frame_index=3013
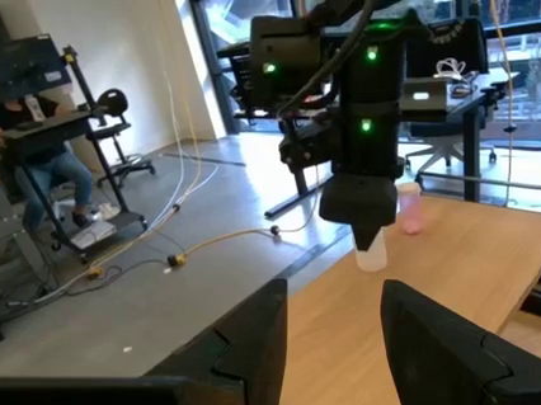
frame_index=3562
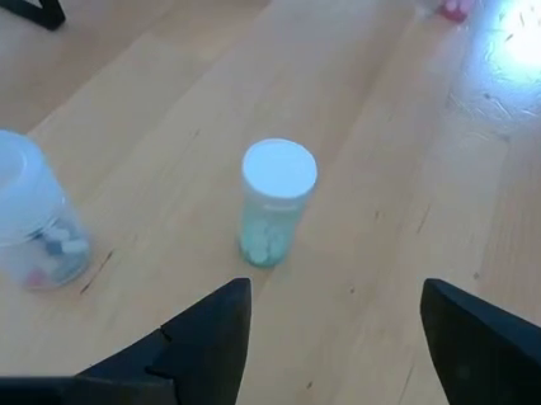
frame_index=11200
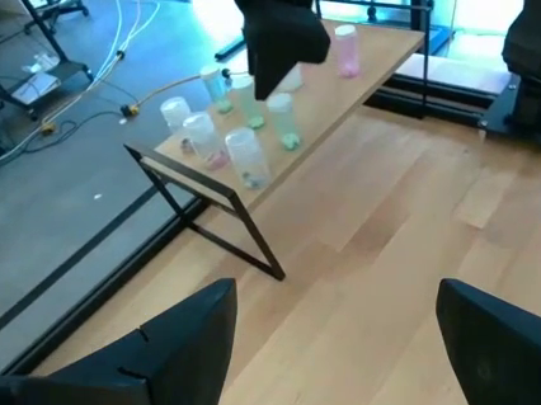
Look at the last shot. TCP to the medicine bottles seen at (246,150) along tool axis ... 329 mm
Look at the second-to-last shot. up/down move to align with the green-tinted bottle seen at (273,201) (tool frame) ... up: 18 mm
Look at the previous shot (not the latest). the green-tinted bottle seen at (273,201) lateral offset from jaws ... left: 19 mm
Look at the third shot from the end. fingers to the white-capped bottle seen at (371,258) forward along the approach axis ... 326 mm
